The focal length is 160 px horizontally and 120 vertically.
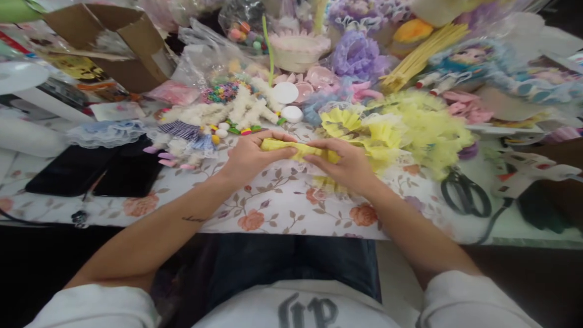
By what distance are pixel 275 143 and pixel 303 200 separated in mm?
136

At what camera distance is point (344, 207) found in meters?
0.270

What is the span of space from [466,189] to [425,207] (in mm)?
117

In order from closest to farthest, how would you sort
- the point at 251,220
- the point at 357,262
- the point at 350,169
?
the point at 350,169, the point at 251,220, the point at 357,262

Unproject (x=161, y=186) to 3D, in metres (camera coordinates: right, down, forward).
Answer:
(-0.216, 0.050, 0.266)

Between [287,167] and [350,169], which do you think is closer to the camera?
[350,169]

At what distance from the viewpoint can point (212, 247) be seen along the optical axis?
0.448 meters

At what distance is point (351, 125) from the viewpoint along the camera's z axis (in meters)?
0.312

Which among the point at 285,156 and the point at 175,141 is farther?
the point at 175,141

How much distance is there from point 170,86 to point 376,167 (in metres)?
0.469

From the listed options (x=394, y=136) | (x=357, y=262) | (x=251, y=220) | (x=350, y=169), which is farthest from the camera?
(x=357, y=262)

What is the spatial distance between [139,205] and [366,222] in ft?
1.214

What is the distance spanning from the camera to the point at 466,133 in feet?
0.938

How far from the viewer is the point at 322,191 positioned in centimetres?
27.7

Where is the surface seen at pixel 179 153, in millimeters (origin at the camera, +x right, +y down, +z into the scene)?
(-190, -23, 270)

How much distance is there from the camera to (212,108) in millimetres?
315

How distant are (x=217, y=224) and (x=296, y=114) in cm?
31.9

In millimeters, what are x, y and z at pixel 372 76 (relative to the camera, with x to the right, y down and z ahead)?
(180, -258, 339)

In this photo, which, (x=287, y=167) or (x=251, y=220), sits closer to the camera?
(x=251, y=220)

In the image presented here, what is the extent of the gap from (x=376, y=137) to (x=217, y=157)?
0.282 m

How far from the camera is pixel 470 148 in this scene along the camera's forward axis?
337mm

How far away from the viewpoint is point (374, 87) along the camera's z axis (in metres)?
0.346

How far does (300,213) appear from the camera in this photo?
0.260 metres
